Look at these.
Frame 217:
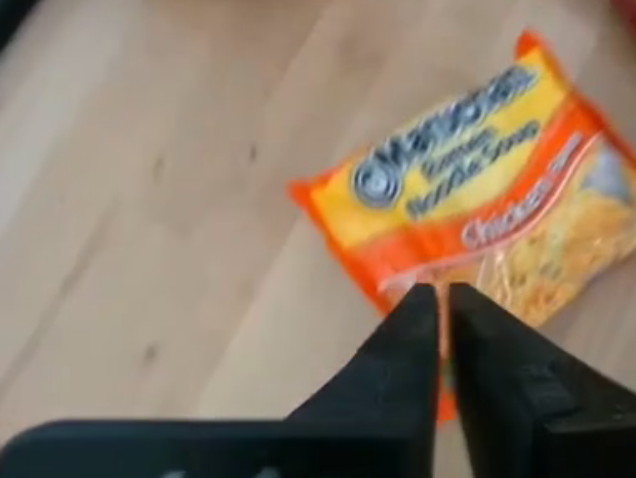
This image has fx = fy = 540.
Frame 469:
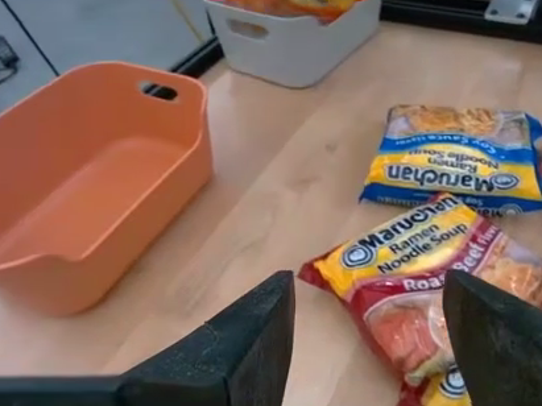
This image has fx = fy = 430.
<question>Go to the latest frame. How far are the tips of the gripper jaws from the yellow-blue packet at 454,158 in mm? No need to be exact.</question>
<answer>246</answer>
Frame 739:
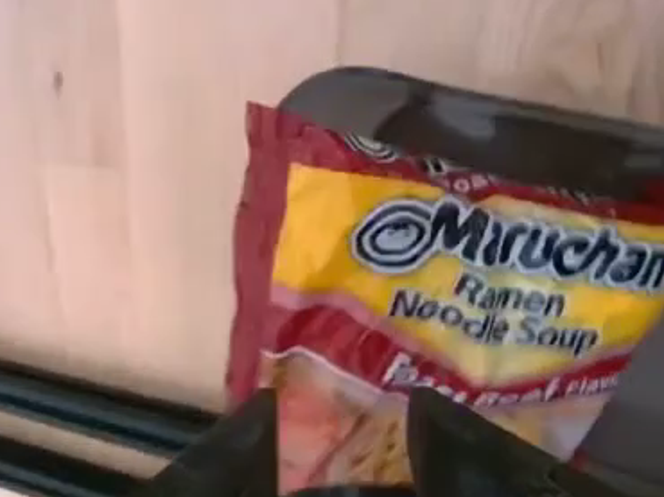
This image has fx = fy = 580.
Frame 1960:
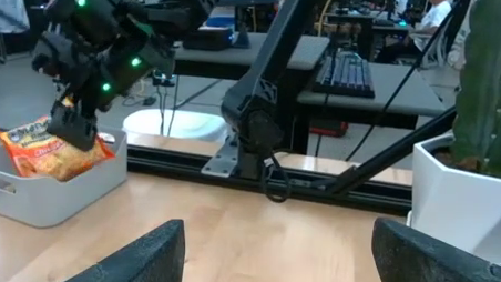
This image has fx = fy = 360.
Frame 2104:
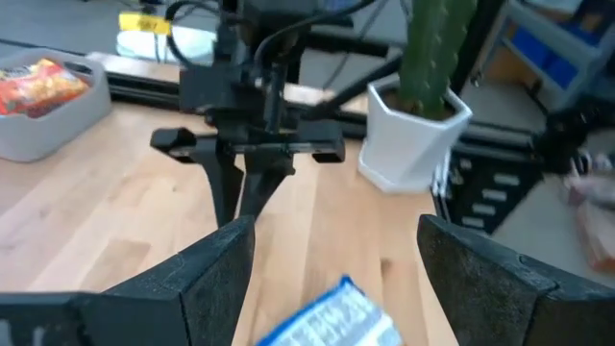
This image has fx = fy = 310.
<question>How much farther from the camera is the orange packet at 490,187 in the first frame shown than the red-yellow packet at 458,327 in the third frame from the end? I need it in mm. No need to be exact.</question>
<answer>86</answer>
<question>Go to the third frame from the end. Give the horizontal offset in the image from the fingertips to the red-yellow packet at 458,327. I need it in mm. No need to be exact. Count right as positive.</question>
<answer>31</answer>
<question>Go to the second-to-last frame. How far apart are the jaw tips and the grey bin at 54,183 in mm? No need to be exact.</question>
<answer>450</answer>
